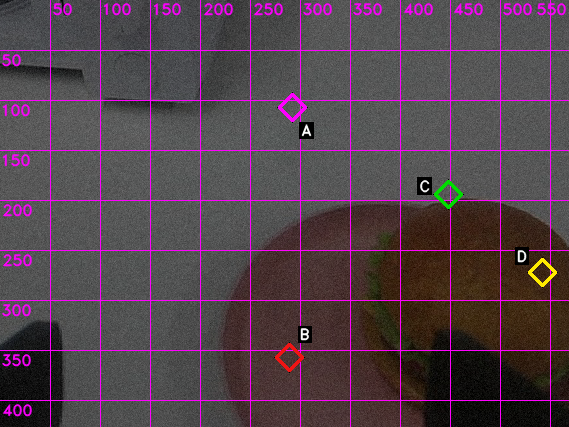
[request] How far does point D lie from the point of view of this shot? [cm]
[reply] 31.5 cm
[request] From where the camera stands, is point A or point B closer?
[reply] point B
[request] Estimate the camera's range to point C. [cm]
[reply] 48.9 cm
